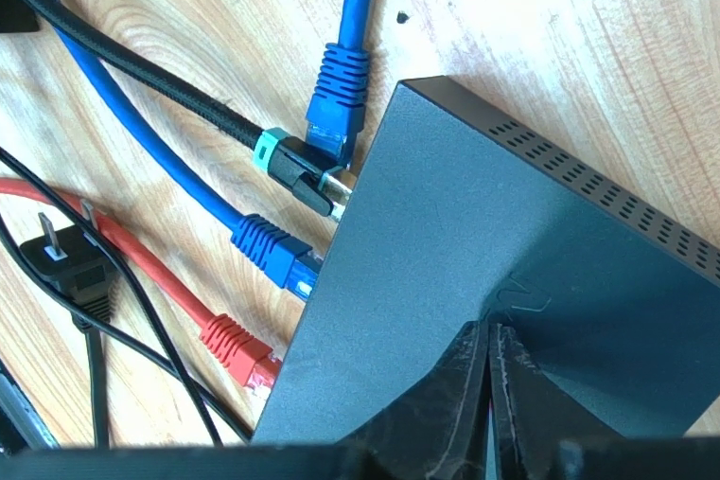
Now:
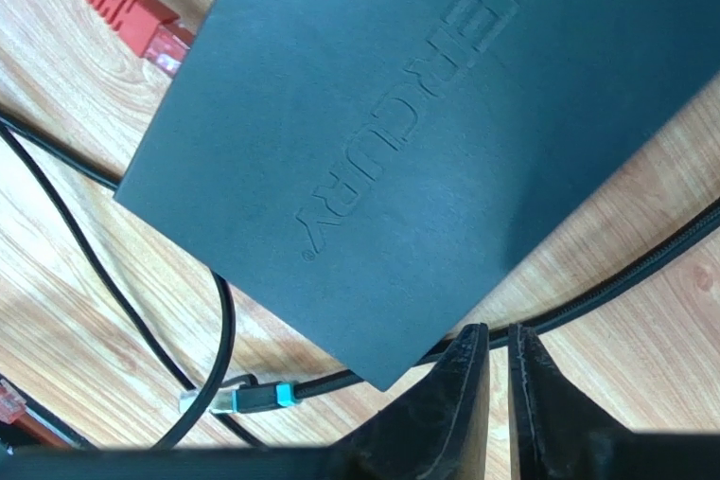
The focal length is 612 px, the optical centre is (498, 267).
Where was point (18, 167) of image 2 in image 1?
[205, 424]
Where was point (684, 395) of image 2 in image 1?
out of view
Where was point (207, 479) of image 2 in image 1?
on the gripper
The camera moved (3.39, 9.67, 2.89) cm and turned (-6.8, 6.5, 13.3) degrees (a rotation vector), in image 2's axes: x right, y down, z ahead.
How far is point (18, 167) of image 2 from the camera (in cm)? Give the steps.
In image 1: (205, 424)
Lens distortion: too large to triangulate
Estimated depth ~ 20.5 cm
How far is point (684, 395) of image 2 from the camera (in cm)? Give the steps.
In image 1: out of view, so can't triangulate
Estimated depth ~ 21.2 cm
